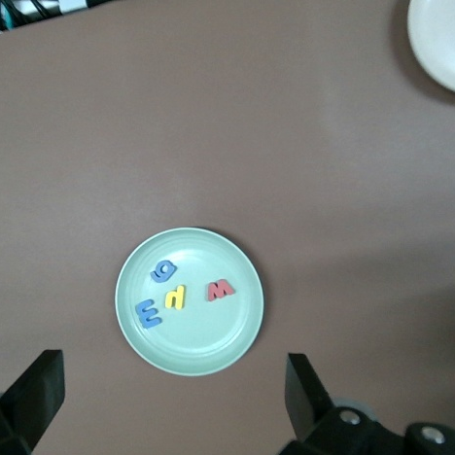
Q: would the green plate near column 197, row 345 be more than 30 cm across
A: No
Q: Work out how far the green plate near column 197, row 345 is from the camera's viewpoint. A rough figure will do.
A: 52 cm
